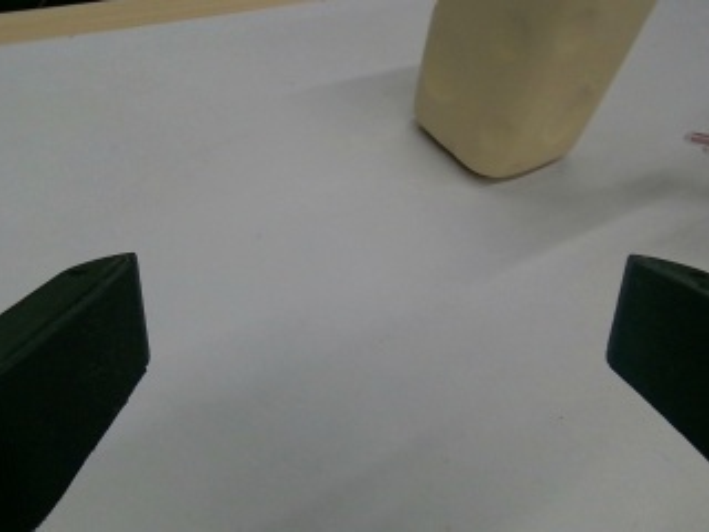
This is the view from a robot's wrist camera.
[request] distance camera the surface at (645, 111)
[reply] 34.8 cm
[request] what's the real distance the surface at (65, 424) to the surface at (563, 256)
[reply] 23.7 cm
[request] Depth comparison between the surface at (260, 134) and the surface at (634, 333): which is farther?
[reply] The surface at (260, 134)
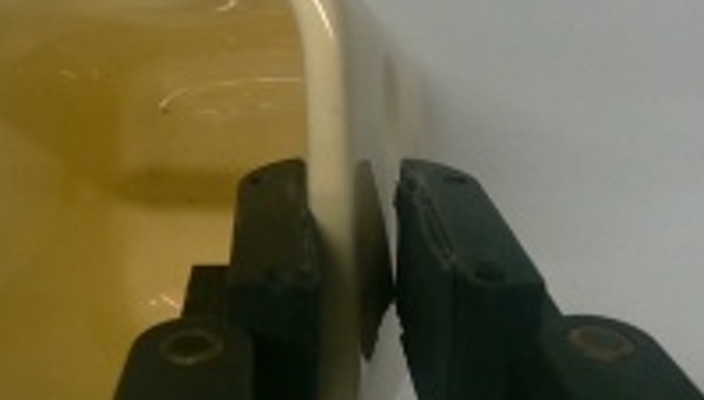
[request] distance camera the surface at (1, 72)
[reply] 13.0 cm
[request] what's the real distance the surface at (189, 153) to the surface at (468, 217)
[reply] 10.7 cm
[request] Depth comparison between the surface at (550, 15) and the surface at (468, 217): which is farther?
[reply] The surface at (550, 15)
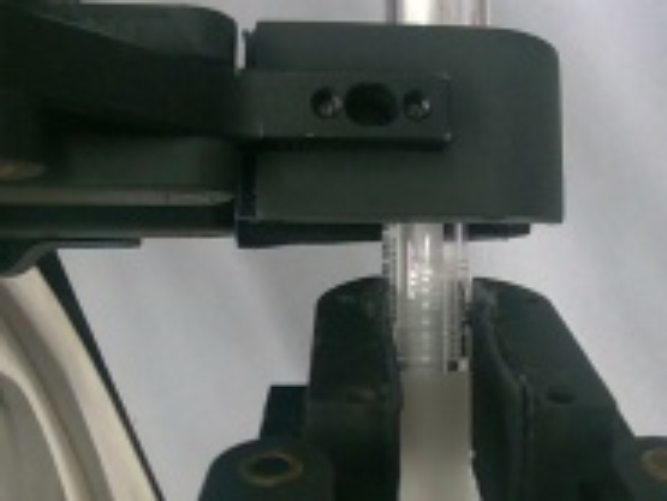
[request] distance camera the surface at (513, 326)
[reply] 8.9 cm
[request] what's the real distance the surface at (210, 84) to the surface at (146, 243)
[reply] 16.7 cm
